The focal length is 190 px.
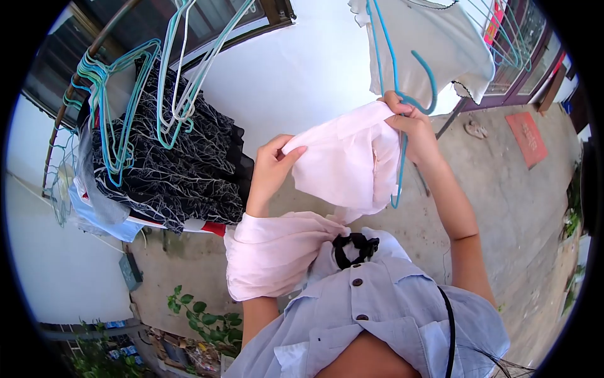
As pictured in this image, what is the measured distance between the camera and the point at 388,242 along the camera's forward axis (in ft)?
1.466

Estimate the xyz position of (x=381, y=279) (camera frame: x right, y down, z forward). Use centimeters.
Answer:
(11.1, 12.8, 23.0)

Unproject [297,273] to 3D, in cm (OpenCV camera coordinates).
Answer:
(-0.7, 17.8, 36.9)

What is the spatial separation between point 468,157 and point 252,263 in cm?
184.7

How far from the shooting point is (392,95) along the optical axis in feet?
0.619

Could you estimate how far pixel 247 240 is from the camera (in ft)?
0.972

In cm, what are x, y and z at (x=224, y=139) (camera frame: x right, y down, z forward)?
(-31.8, -19.7, 74.4)

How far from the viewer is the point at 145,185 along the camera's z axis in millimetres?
327

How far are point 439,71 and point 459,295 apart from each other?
35.9 cm

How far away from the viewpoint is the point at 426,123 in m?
0.187

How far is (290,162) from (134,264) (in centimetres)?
256.8

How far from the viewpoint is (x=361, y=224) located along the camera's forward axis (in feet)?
4.108

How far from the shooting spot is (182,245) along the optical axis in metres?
1.606

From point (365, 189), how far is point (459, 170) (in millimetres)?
1494

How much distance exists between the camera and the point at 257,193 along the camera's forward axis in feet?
0.924

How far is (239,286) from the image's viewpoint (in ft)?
0.993
